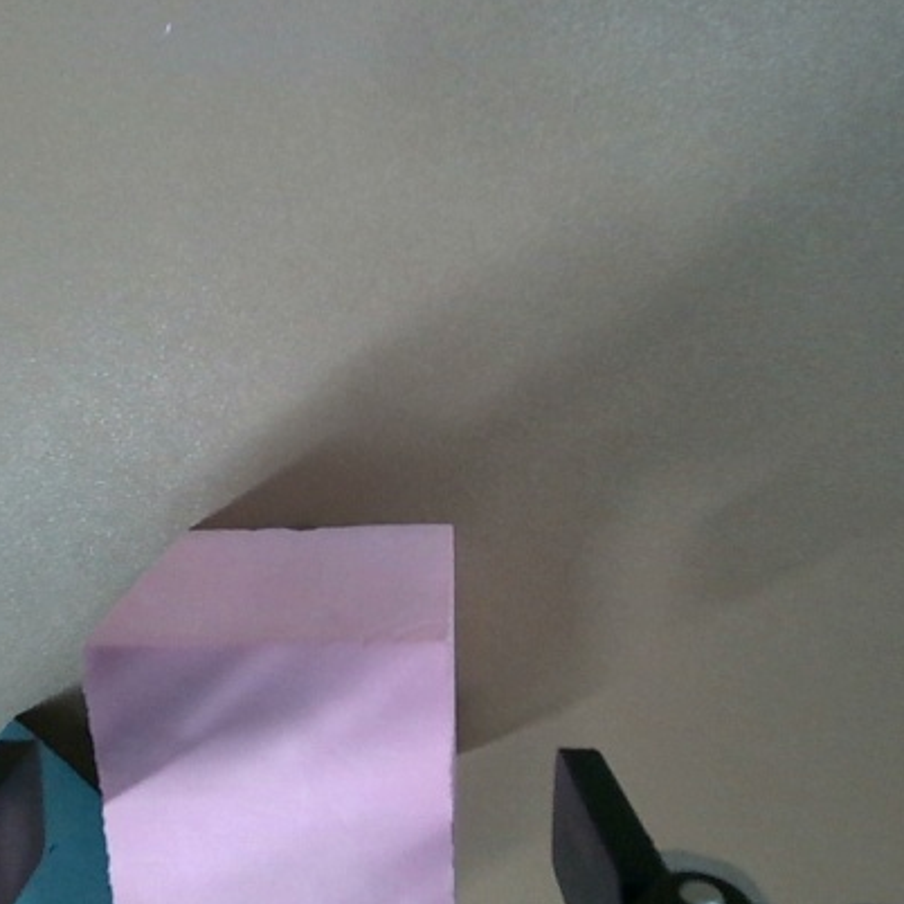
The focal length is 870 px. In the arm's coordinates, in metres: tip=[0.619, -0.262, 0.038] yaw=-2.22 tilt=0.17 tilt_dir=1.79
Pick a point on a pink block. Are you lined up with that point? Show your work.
Pink block: at (273, 673)
Going straight down, the gripper lands at: (298, 793)
Error right in the image ≈ 0.000 m
Error up in the image ≈ 0.033 m
Image right, in the arm's axes = (cos(yaw), sin(yaw)) = (cos(-2.22), sin(-2.22)) = (-0.605, -0.797)
Image up, in the arm's axes = (-sin(yaw), cos(yaw)) = (0.797, -0.605)
Move = error right × image right + error up × image up = 0.000 × (-0.605, -0.797) + 0.033 × (0.797, -0.605) = (0.026, -0.020) m
Goal = tip + move = (0.619, -0.262) + (0.026, -0.020) = (0.645, -0.282) m
Distance to move = √(0.026² + (-0.020)²) = 0.033 m
Lined up (within 0.02 m)? 0.033 ≥ 0.02, so no
